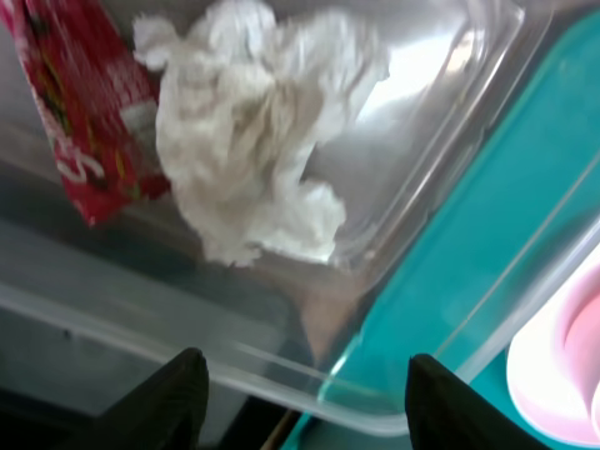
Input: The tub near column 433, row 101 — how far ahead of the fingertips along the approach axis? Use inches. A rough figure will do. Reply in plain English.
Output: About 6 in.
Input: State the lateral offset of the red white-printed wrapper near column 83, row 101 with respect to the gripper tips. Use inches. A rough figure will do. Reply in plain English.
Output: About 4 in left, I think.
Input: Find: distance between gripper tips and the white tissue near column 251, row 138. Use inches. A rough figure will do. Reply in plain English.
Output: I estimate 4 in.
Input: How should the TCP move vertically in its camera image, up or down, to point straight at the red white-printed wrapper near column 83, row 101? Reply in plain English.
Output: Should be up.
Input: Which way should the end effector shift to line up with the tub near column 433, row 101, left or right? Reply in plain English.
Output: That's right.
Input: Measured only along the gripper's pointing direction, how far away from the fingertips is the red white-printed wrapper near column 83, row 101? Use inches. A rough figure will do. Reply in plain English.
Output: Around 4 in forward.
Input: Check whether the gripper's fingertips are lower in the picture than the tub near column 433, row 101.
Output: Yes.
